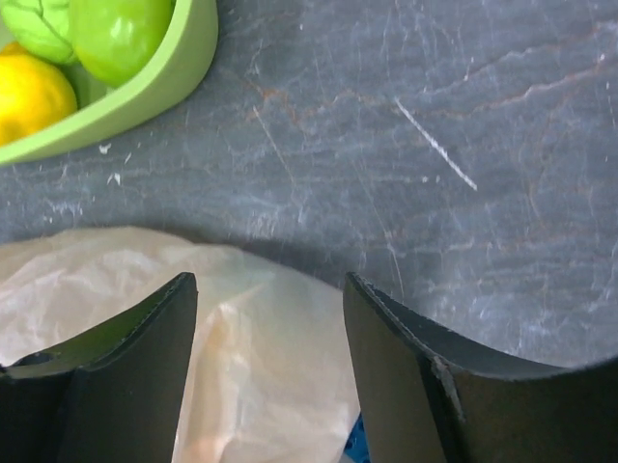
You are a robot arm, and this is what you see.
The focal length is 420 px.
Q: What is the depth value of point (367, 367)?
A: 0.112 m.
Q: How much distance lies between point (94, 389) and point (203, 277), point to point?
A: 0.153 m.
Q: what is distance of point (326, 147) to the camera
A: 0.260 m.
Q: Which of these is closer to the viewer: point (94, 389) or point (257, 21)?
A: Point (94, 389).
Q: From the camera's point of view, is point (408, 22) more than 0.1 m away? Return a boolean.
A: True
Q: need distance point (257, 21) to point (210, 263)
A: 0.161 m.
